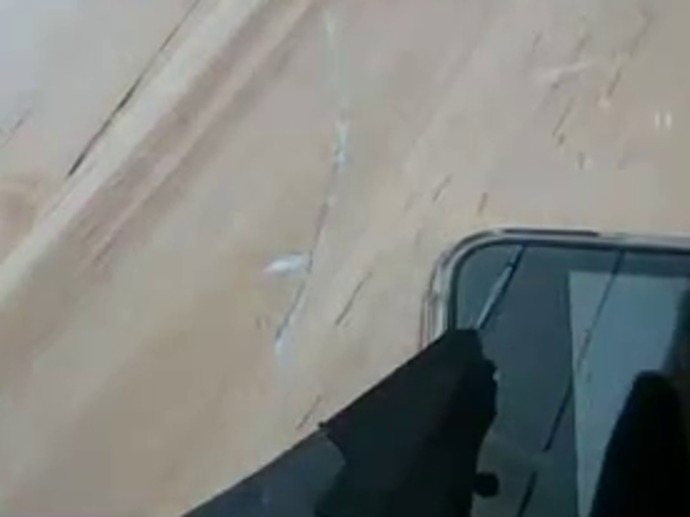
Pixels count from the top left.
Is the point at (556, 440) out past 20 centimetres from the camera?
no
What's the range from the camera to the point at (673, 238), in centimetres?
12.1 centimetres
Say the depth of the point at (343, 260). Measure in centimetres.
13.0 centimetres
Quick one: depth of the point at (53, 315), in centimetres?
12.8 centimetres
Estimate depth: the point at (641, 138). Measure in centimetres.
13.0 centimetres
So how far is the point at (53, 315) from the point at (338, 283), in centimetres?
4.2 centimetres
